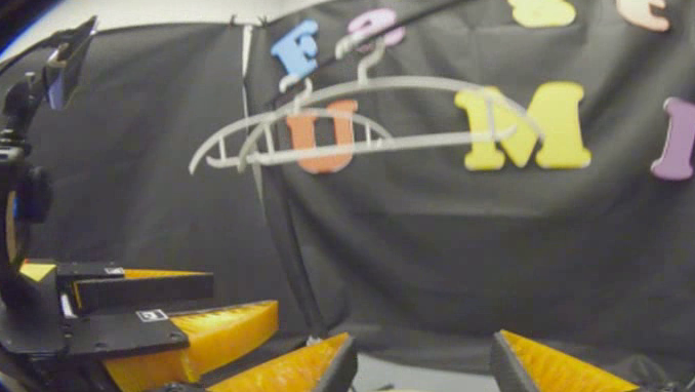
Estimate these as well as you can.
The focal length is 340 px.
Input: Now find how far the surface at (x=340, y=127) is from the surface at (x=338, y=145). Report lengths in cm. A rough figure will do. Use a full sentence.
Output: In the real scene, the surface at (x=338, y=145) and the surface at (x=340, y=127) are separated by 7 cm, point to point.
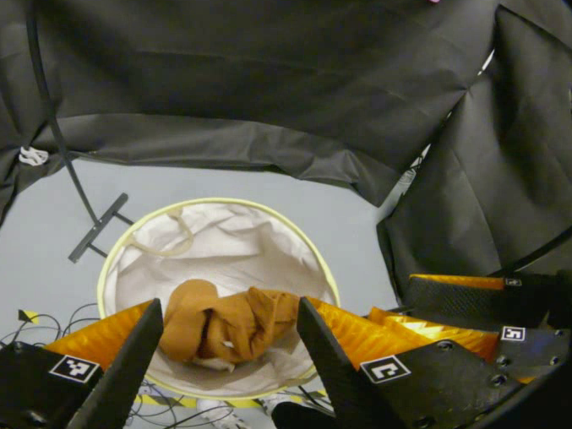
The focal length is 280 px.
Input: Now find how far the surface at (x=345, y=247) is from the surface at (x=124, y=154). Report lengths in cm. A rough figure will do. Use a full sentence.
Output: In the real scene, the surface at (x=124, y=154) and the surface at (x=345, y=247) are separated by 90 cm, point to point.
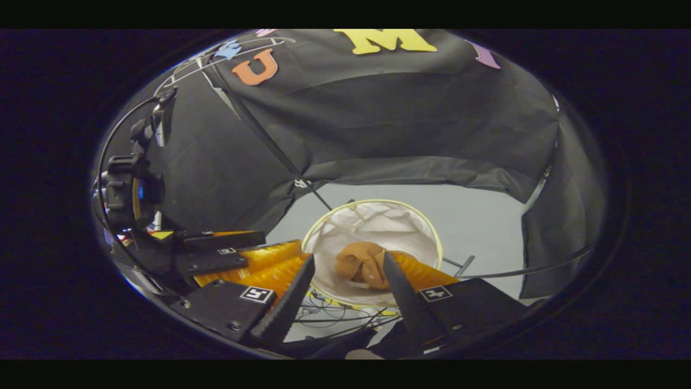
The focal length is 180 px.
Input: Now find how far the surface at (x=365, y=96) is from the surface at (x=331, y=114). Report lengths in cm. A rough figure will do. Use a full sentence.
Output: In the real scene, the surface at (x=331, y=114) and the surface at (x=365, y=96) are separated by 27 cm, point to point.
